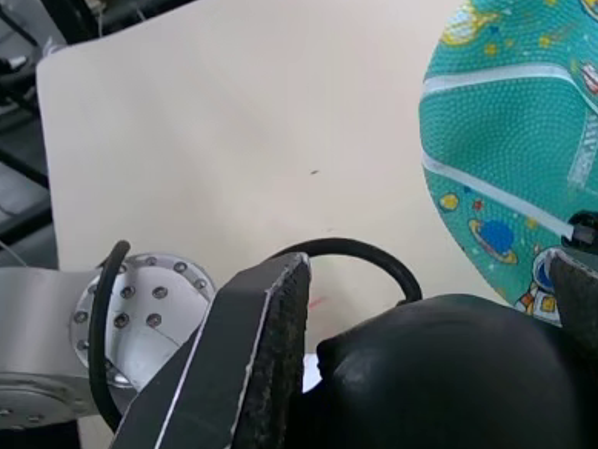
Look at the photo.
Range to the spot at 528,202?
24.8 cm from the camera.
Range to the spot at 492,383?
7.0 cm from the camera.
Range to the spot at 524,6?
21.3 cm from the camera.
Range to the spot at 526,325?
8.0 cm from the camera.
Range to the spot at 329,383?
8.0 cm from the camera.
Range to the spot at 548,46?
21.4 cm from the camera.
